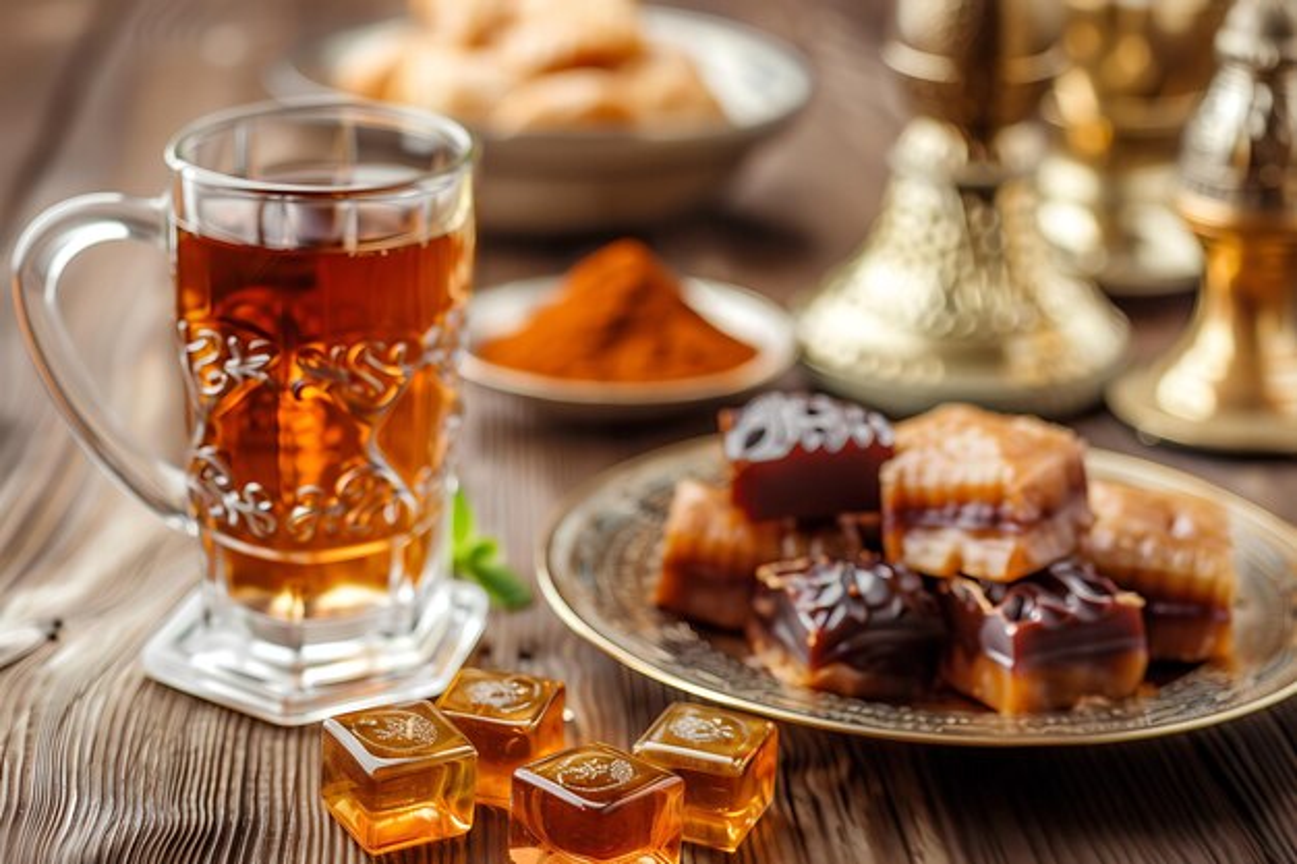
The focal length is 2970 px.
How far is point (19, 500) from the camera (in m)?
0.732
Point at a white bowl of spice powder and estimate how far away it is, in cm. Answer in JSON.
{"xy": [626, 340], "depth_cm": 80.7}
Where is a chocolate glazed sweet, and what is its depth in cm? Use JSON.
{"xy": [1045, 616], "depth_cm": 60.3}
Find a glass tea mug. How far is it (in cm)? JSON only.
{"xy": [295, 400], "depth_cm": 61.2}
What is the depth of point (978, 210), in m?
0.825
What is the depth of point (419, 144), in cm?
65.0
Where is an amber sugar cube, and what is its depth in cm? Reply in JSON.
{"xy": [398, 775], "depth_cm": 56.9}
